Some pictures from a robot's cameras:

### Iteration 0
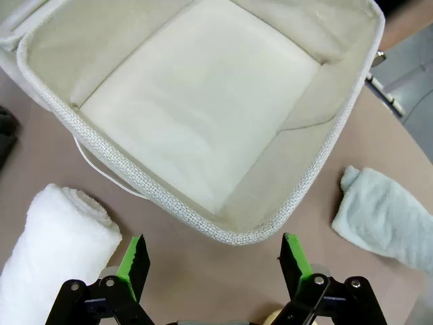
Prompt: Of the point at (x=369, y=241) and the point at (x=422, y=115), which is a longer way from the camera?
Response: The point at (x=422, y=115) is further away.


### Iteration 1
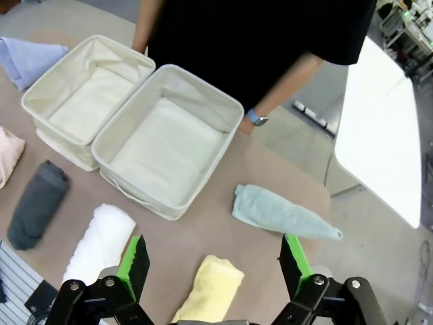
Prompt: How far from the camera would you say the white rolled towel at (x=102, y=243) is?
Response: Estimated at 42.4 cm.

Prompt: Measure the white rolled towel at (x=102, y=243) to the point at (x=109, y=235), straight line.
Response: I'd say 2.1 cm.

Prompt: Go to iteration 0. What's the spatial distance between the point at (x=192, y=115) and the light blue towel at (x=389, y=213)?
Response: About 24.6 cm.

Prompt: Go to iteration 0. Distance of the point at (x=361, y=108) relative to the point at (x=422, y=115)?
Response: 197.8 cm or so.


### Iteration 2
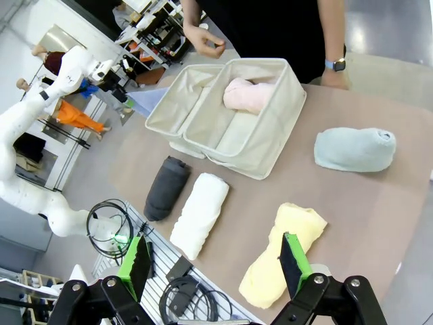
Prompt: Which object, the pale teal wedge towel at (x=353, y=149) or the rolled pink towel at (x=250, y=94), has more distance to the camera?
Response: The rolled pink towel is deeper.

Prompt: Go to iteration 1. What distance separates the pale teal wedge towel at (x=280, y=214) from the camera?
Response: The depth is 51.6 cm.

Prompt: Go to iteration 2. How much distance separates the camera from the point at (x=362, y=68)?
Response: Depth: 151.6 cm.


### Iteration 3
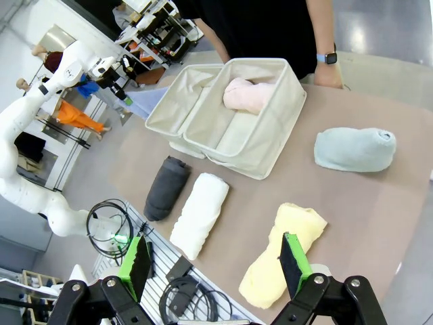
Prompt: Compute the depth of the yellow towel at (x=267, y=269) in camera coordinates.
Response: The yellow towel at (x=267, y=269) sits about 44.8 cm away.

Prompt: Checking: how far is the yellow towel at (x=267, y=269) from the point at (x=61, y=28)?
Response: I get 436.3 cm.

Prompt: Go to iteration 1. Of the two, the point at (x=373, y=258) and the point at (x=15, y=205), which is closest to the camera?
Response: The point at (x=15, y=205).


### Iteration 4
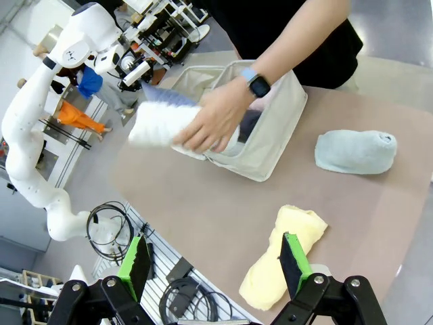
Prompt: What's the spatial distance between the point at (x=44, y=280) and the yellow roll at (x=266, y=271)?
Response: roughly 374.5 cm


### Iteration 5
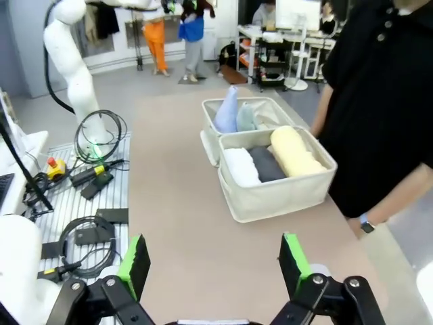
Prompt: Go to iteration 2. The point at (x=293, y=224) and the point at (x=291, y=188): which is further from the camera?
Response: The point at (x=291, y=188) lies farther out.

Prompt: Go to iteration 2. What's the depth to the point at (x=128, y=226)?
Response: 105.7 cm.

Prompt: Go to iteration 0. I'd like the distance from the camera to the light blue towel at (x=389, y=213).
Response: It's roughly 22.1 cm from the lens.

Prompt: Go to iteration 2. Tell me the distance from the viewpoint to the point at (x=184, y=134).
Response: It's 65.8 cm away.

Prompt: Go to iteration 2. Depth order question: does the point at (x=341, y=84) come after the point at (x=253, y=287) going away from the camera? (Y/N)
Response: Y

